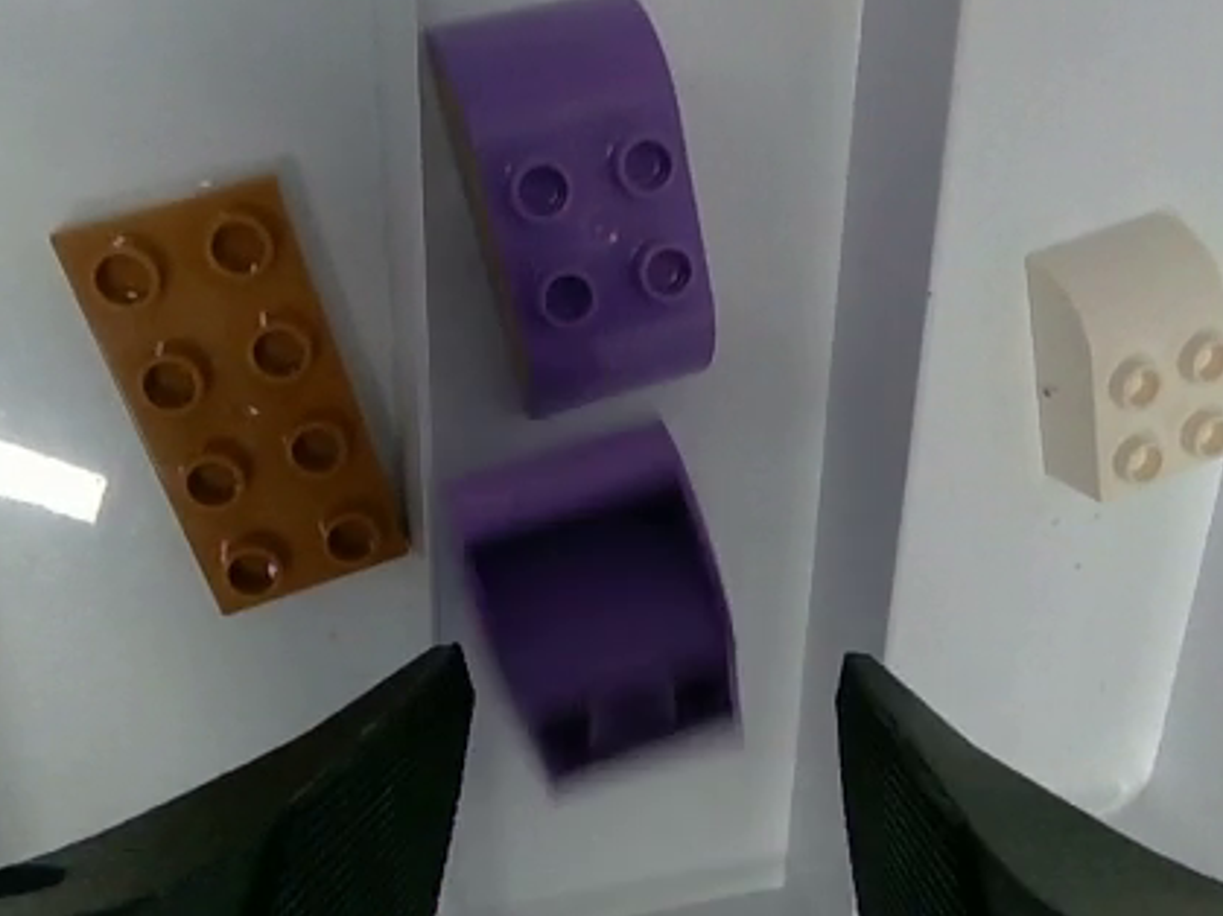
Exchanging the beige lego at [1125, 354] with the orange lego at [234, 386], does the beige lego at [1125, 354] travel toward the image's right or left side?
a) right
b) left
b
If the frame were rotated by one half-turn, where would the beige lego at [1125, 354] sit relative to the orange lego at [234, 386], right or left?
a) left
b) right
a
